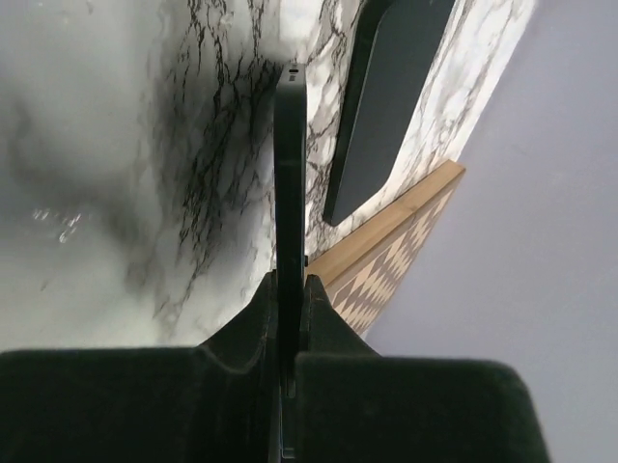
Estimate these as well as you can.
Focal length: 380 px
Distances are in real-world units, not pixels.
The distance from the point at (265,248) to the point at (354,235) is 126mm.
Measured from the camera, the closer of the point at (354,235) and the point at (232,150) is the point at (232,150).
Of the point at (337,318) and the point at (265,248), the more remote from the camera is the point at (265,248).
